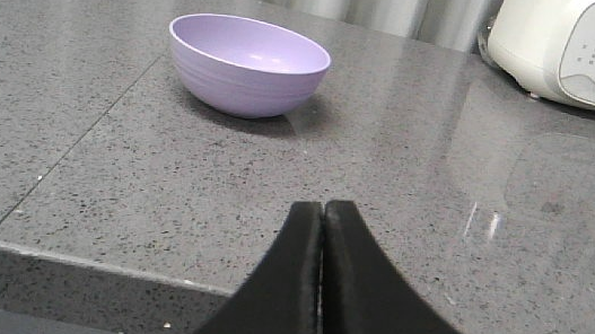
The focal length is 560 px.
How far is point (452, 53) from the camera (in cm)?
88.4
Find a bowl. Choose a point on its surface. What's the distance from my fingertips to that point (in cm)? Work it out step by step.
Where the fingertips would meet: at (326, 245), depth ≈ 12.0 cm
Bowl: at (267, 84), depth ≈ 42.0 cm
Ahead = object depth − fingertip depth = 42.0 − 12.0 = 30.0 cm
Right of the fingertips ≈ -4.5 cm
Down from the fingertips ≈ -4.6 cm
Distance = √(ahead² + right² + down²) = √(30.0² + (-4.5)² + (-4.6)²) = 30.7 cm
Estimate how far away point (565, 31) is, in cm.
68.8
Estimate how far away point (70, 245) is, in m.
0.28
